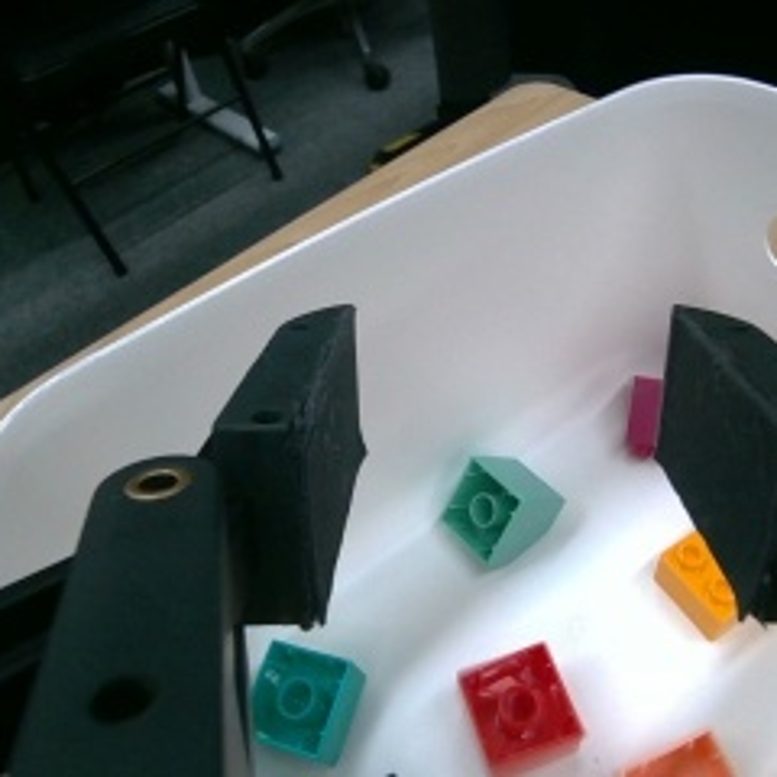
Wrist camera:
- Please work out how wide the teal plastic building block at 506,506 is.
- My estimate is 3.8 cm.
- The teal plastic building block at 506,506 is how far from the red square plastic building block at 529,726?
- Roughly 8.0 cm.
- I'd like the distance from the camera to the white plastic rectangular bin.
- I'd say 25.2 cm.
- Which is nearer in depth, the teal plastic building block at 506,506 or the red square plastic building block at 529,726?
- Closer: the red square plastic building block
